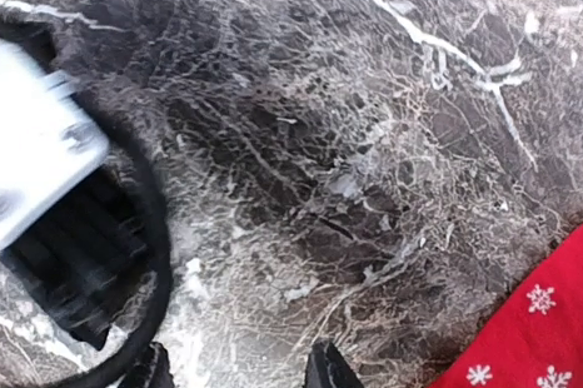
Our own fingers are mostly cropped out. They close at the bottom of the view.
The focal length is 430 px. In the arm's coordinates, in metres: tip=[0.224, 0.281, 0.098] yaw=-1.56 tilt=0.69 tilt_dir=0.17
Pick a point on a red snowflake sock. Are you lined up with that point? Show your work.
Red snowflake sock: at (558, 342)
Where the gripper would land, going straight down: (265, 326)
Gap right in the image ~ 0.141 m
Gap up in the image ~ -0.020 m
Image right, in the arm's axes = (cos(yaw), sin(yaw)) = (cos(-1.56), sin(-1.56)) = (0.011, -1.000)
Image up, in the arm's axes = (-sin(yaw), cos(yaw)) = (1.000, 0.011)
Move = gap right * image right + gap up * image up = 0.141 * (0.011, -1.000) + (-0.020) * (1.000, 0.011) = (-0.018, -0.141) m
Target = tip + move = (0.224, 0.281) + (-0.018, -0.141) = (0.206, 0.140) m
Distance to move = sqrt((-0.018)**2 + (-0.141)**2) = 0.142 m
Lined up (within 0.02 m)? 0.142 >= 0.02, so no
